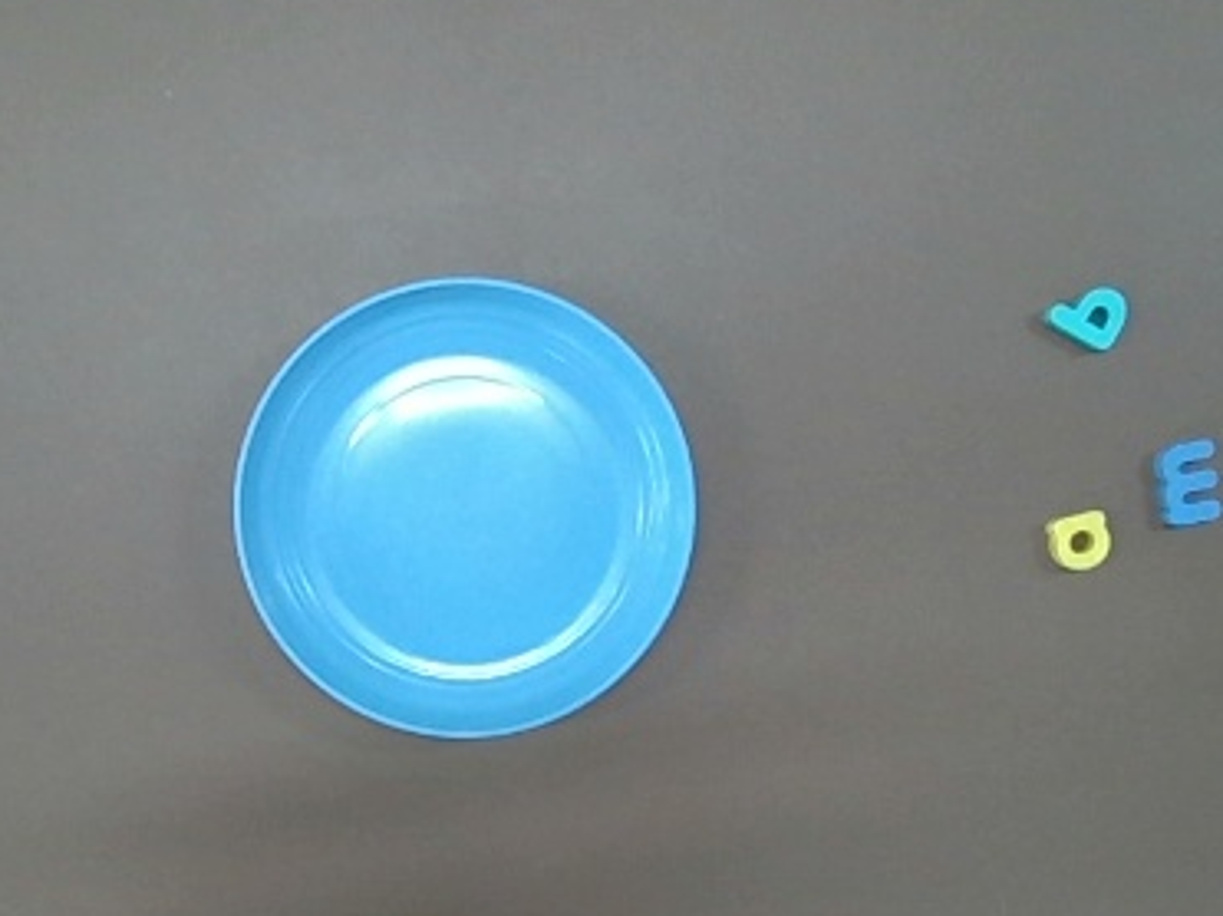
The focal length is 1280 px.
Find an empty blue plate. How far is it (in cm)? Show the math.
Location: (469, 505)
Opposite edges: (235, 509), (697, 509)
Apparent size = 697 - 235 = 462 px
True size ~ 19.7 cm
Distance from the camera = focal length * true size / apparent size = 1280 * 19.7 / 462 = 54.6 cm
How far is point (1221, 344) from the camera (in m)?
0.56
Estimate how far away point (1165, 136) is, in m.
0.56
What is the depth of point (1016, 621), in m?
0.58
